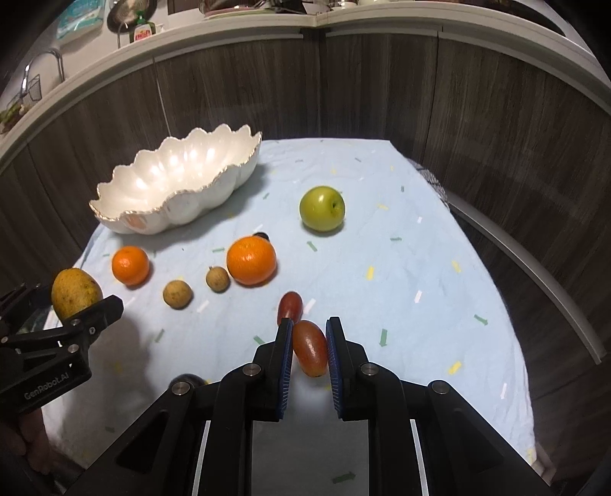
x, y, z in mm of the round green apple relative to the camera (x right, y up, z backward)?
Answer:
13, 56, -227
